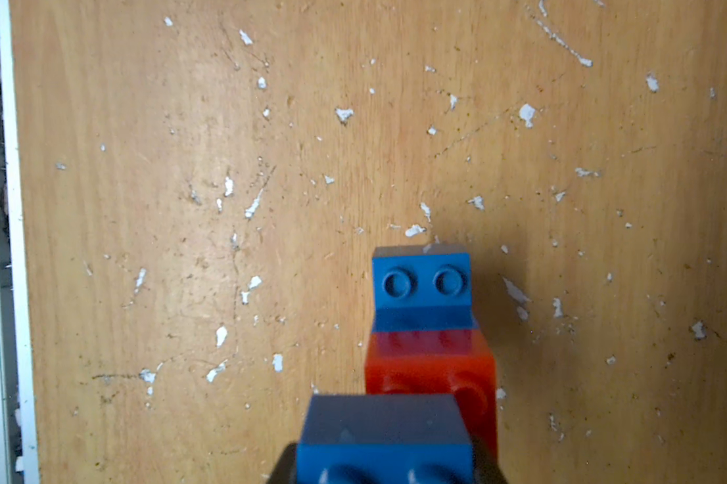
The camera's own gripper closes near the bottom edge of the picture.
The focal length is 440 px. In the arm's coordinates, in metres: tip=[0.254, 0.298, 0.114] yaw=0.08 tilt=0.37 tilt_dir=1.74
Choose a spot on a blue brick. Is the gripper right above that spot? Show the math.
Blue brick: pixel (385, 448)
Spot straight below the gripper: (372, 465)
Error right in the picture ≈ 0.002 m
Error up in the picture ≈ 0.015 m
Picture right, in the arm's axes = (cos(yaw), sin(yaw)) = (cos(0.08), sin(0.08)) = (0.997, 0.080)
Picture up, in the arm's axes = (-sin(yaw), cos(yaw)) = (-0.080, 0.997)
Move = error right × picture right + error up × picture up = 0.002 × (0.997, 0.080) + 0.015 × (-0.080, 0.997) = (0.001, 0.015) m
Target = tip + move = (0.254, 0.298) + (0.001, 0.015) = (0.255, 0.313) m
Length of the move = √(0.001² + 0.015²) = 0.015 m
Lined up (within 0.02 m)? 0.015 < 0.02, so yes
